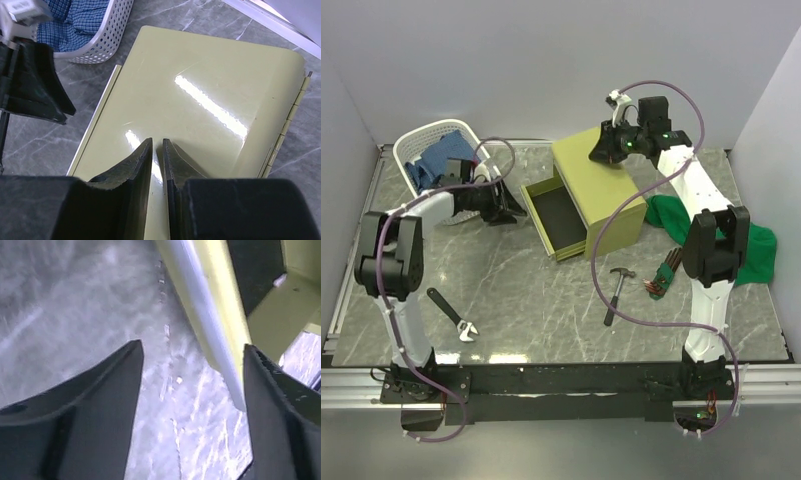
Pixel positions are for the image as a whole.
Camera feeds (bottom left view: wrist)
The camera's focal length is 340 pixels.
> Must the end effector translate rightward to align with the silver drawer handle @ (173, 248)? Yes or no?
No.
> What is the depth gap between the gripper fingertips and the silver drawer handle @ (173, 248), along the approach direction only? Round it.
Approximately 5 cm.
